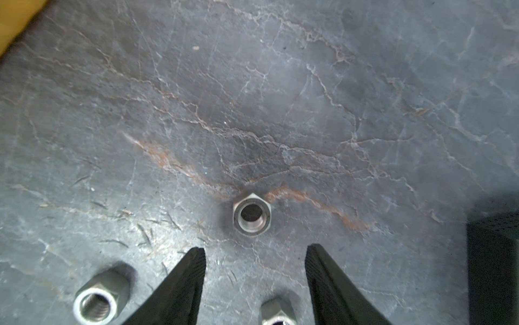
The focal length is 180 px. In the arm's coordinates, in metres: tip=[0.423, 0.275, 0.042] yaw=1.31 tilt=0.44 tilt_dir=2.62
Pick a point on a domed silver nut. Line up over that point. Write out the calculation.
Domed silver nut: pixel (251, 210)
Spot straight below the gripper: (251, 237)
Error right in the picture ~ -0.001 m
Error up in the picture ~ 0.017 m
Picture right, in the arm's axes = (cos(yaw), sin(yaw)) = (cos(1.31), sin(1.31)) = (0.258, 0.966)
Picture up, in the arm's axes = (-sin(yaw), cos(yaw)) = (-0.966, 0.258)
Move = error right * picture right + error up * picture up = -0.001 * (0.258, 0.966) + 0.017 * (-0.966, 0.258) = (-0.017, 0.003) m
Goal = tip + move = (0.423, 0.275) + (-0.017, 0.003) = (0.406, 0.278) m
Distance to move = sqrt((-0.017)**2 + 0.003**2) = 0.017 m
Already lined up (within 0.02 m)? 0.017 < 0.02, so yes
